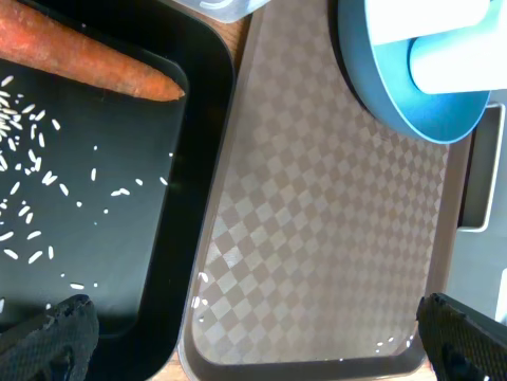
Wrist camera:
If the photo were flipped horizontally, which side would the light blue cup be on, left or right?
left
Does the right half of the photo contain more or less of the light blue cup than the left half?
more
